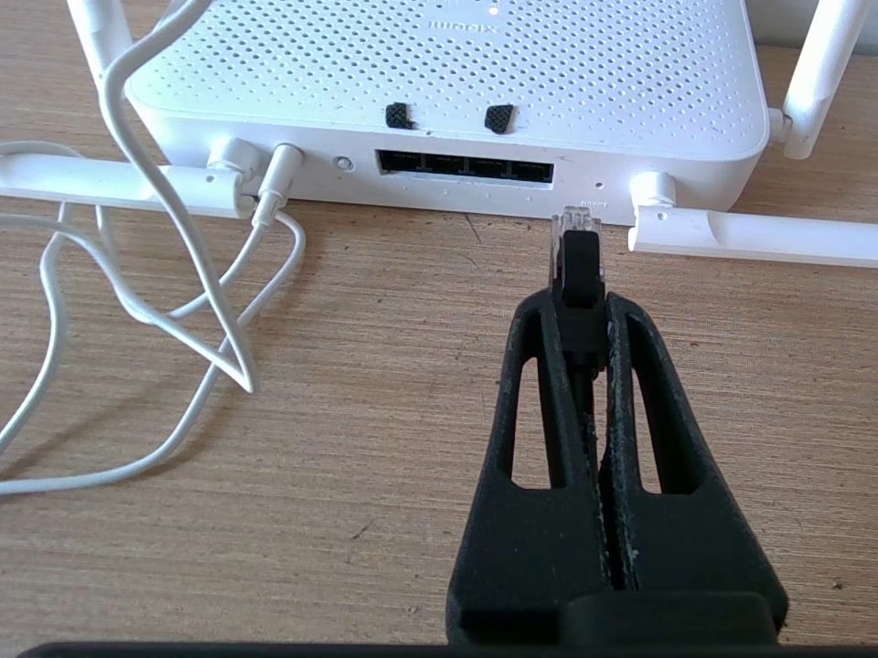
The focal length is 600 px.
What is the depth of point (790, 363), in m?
0.180
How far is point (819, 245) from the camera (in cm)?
17.2
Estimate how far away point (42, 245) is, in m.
0.187
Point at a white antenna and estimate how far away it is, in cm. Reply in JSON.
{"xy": [822, 79], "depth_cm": 18.1}
